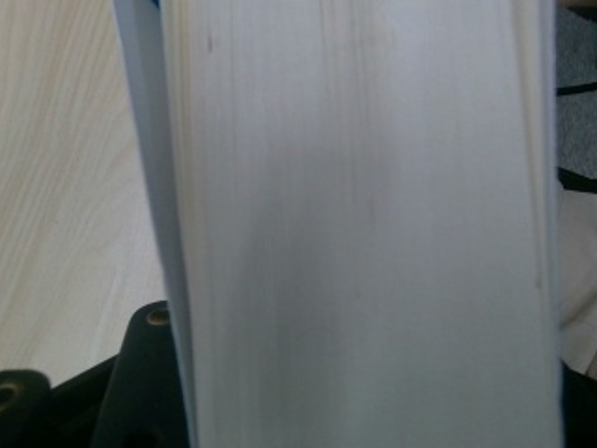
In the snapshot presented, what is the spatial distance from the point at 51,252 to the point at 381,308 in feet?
0.88

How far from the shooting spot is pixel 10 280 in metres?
0.25

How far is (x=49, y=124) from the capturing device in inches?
10.85

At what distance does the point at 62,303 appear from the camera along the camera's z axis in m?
0.26

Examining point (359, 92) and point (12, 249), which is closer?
point (359, 92)

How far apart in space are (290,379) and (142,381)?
2.7 centimetres

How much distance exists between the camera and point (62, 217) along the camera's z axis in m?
0.27

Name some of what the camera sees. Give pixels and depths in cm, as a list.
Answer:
- page block (357, 224): 5.9 cm

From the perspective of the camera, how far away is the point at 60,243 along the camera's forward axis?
0.860ft

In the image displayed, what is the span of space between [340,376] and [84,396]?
0.05 m

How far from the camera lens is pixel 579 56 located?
1.18 meters

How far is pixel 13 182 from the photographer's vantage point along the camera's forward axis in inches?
10.43

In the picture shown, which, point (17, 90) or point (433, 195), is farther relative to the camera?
point (17, 90)

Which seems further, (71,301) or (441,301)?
(71,301)

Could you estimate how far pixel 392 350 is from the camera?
59mm

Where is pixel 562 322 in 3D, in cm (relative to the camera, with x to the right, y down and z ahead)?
(22.1, 8.3, 35.7)

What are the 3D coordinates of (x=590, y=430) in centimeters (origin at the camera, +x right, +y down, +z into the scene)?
(4.2, 3.0, 6.1)

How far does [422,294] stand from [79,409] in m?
0.06
